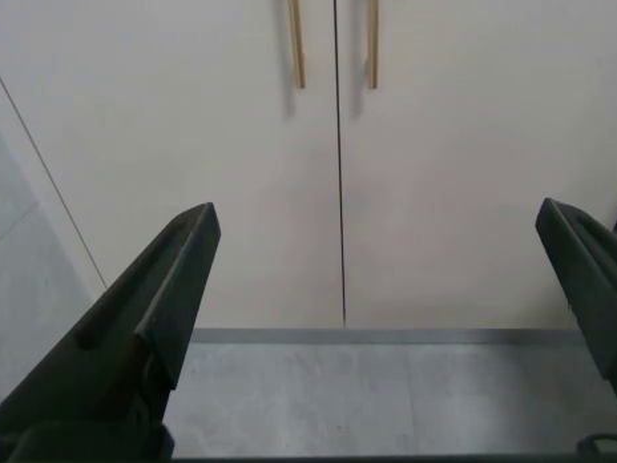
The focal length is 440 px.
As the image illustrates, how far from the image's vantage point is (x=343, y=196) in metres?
0.60

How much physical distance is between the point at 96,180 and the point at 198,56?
24.1 cm

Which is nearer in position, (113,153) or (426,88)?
(426,88)

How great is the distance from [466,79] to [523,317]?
44.3 cm

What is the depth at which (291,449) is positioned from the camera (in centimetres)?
72.0

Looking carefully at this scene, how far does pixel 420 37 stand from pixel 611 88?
0.23 m

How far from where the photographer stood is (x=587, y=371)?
770mm

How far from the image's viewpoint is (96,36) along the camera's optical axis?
50.0cm

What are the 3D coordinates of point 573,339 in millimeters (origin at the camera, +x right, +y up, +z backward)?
(520, -213, -805)

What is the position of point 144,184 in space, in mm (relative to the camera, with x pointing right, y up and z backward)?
(-224, 65, -616)

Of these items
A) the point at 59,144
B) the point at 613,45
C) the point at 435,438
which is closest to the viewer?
the point at 613,45

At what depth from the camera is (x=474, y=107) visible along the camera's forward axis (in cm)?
50.3

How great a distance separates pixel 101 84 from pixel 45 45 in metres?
0.07

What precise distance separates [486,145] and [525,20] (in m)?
0.15

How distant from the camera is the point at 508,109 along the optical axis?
0.50m

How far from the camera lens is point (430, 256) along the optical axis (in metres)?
0.65

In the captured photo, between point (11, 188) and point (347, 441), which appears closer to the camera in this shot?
point (11, 188)

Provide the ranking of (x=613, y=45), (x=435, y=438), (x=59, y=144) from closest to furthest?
(x=613, y=45) < (x=59, y=144) < (x=435, y=438)

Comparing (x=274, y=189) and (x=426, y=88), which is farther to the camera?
(x=274, y=189)

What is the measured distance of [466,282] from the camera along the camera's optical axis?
681 mm

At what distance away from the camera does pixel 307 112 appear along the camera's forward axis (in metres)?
0.53

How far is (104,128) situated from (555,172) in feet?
1.92

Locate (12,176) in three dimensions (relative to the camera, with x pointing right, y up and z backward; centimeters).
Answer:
(-39.0, 7.3, -60.7)
